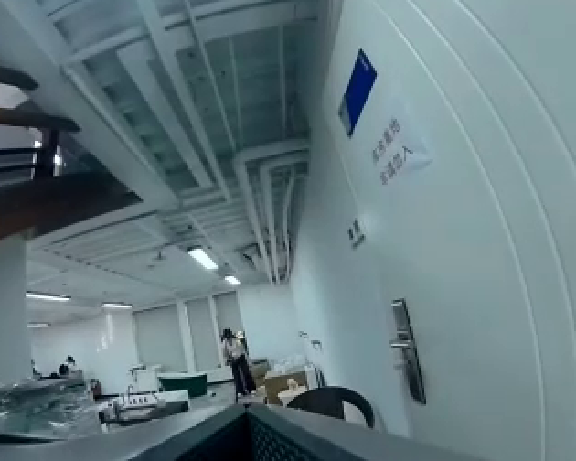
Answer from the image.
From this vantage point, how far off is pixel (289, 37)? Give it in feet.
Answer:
about 4.7 feet
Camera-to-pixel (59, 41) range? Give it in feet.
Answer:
about 3.0 feet
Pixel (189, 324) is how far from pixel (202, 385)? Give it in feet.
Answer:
about 4.1 feet
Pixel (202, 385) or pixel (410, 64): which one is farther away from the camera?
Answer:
pixel (202, 385)
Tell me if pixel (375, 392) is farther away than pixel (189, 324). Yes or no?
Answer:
no
